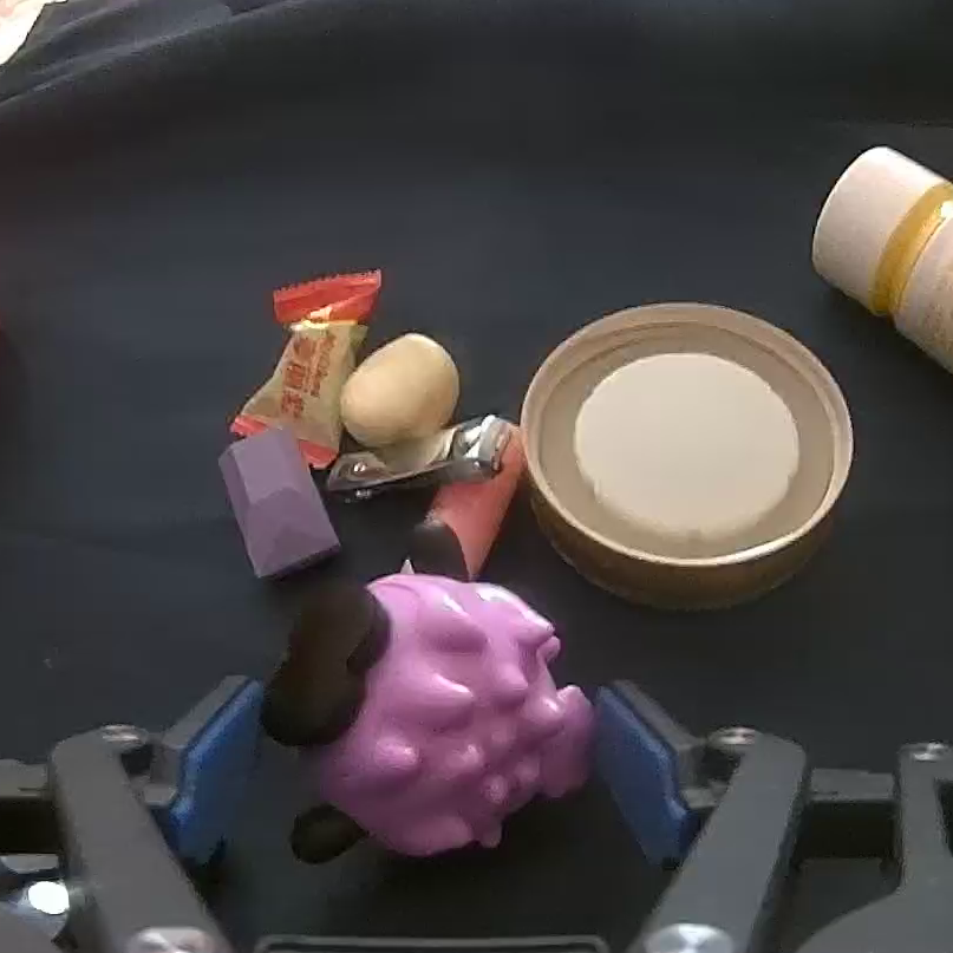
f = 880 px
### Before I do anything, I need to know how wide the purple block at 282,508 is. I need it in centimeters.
approximately 2.2 cm

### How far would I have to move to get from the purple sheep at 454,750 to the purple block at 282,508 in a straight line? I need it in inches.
approximately 4.0 in

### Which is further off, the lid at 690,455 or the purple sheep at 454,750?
the lid

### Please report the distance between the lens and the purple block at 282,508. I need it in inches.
approximately 8.3 in

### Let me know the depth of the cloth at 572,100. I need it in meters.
approximately 0.293 m

